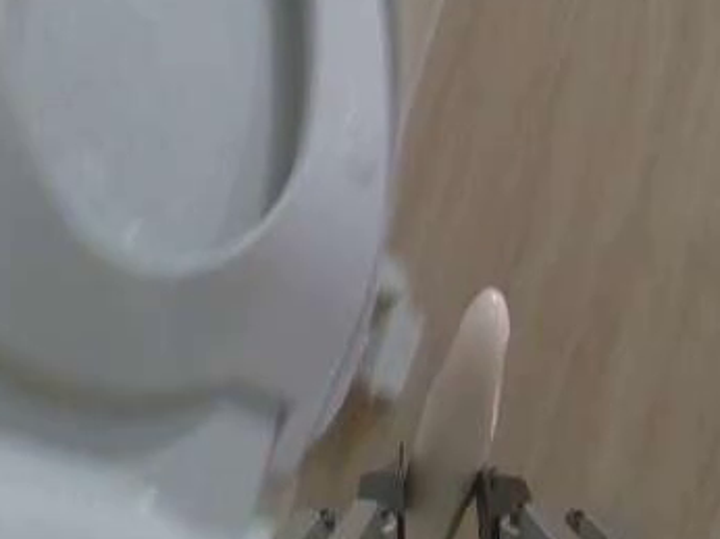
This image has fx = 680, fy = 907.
Ranking the surface at (7, 188) and the surface at (134, 38) by depth, the farther comes out as the surface at (134, 38).
The distance from the camera to the surface at (419, 50) is 1.04 m.
Of the pair the surface at (641, 207) and the surface at (152, 413), the one farther out is the surface at (641, 207).
Taking depth into account, the surface at (84, 180) and the surface at (7, 188) are 0.07 m apart.
Of the pair the surface at (302, 425) and the surface at (84, 180), the one farther out is the surface at (302, 425).
Measured in 3D, the distance from the surface at (641, 207) to the surface at (134, 38) is 0.52 m.
The estimated distance from the surface at (302, 425) to the surface at (152, 413) is 0.12 m.
